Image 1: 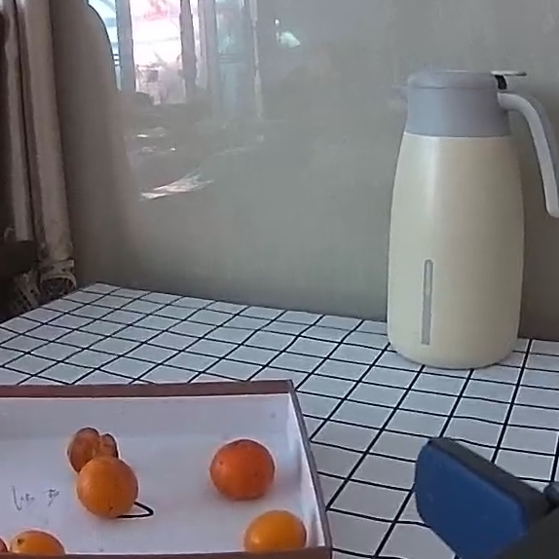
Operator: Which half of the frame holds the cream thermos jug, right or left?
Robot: right
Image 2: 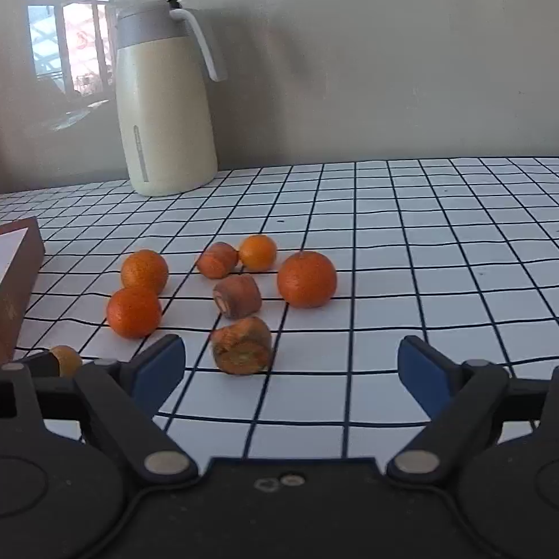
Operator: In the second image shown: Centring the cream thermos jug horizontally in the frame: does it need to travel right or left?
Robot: right
